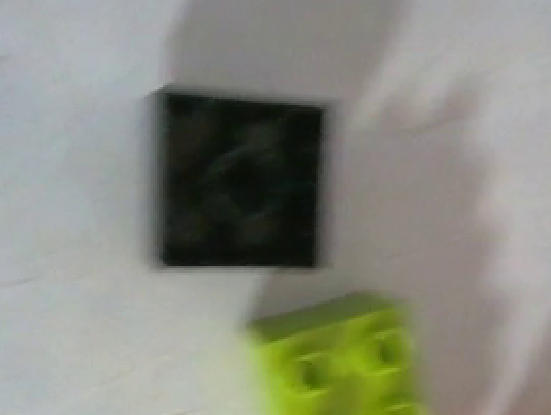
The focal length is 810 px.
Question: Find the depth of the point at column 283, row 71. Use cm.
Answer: 17.8 cm

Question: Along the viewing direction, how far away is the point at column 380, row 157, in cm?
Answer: 18.4 cm

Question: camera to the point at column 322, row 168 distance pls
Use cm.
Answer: 15.7 cm

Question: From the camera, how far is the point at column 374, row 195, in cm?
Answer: 18.4 cm

